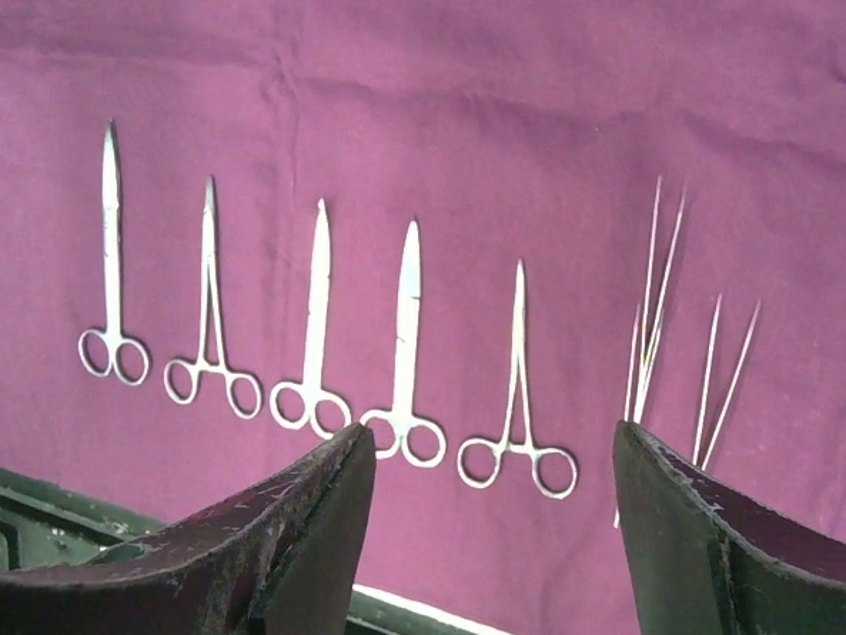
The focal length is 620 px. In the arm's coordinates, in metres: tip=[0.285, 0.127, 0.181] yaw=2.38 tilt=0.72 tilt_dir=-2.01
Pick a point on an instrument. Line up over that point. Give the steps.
Instrument: at (498, 448)
Spot straight below the gripper: (588, 328)
Error right in the image ≈ -0.047 m
Error up in the image ≈ -0.068 m
Image right, in the arm's axes = (cos(yaw), sin(yaw)) = (cos(2.38), sin(2.38)) = (-0.724, 0.690)
Image up, in the arm's axes = (-sin(yaw), cos(yaw)) = (-0.690, -0.724)
Move = error right × image right + error up × image up = -0.047 × (-0.724, 0.690) + (-0.068) × (-0.690, -0.724) = (0.081, 0.017) m
New position = tip + move = (0.285, 0.127) + (0.081, 0.017) = (0.366, 0.144) m
Distance to move = √(0.081² + 0.017²) = 0.083 m
Lined up to begin with (within 0.02 m)? 0.083 ≥ 0.02, so no
